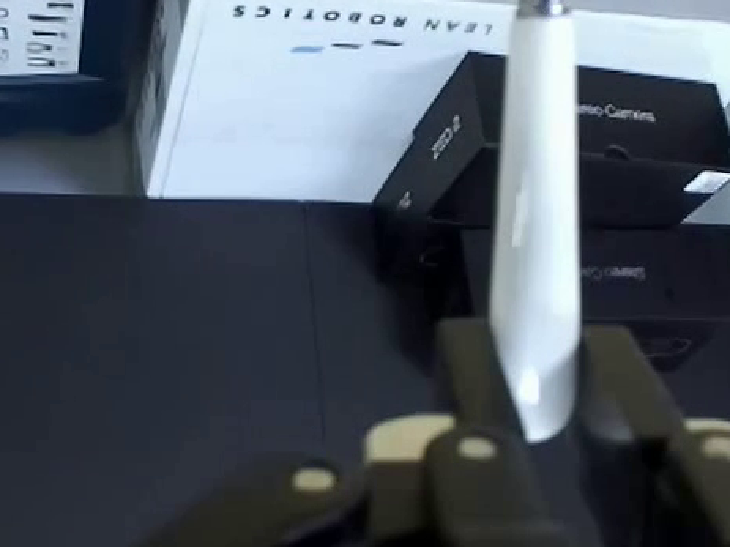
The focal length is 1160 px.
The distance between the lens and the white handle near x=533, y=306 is 16.0 centimeters.
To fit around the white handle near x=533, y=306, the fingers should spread 1.1 centimeters.
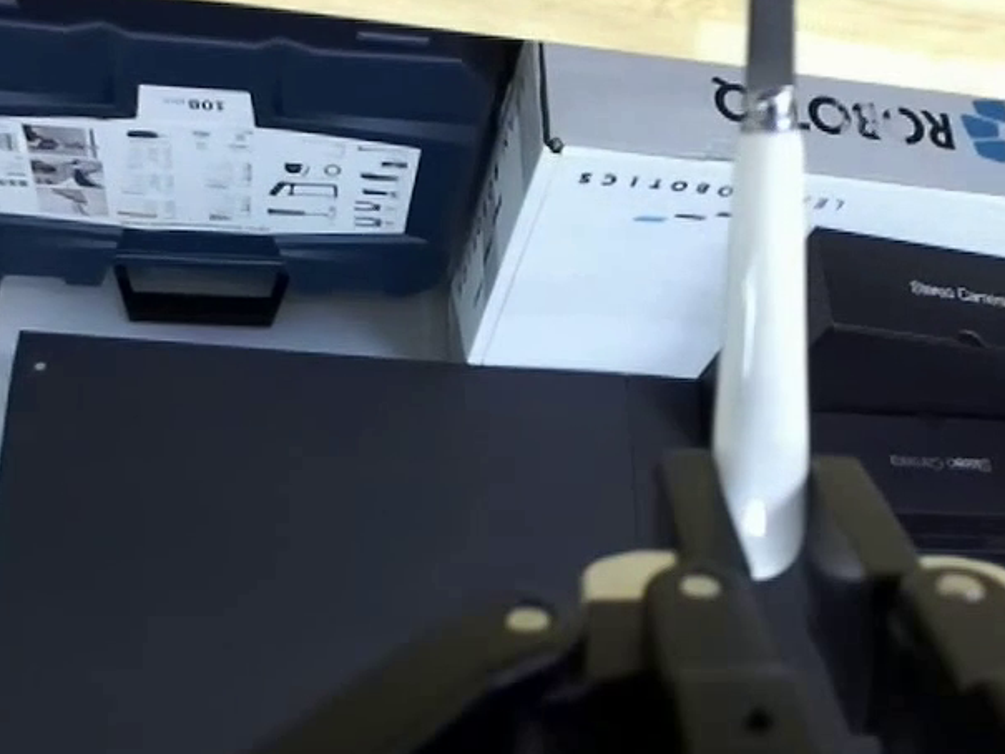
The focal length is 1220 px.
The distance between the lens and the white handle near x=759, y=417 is 15.7 centimeters.
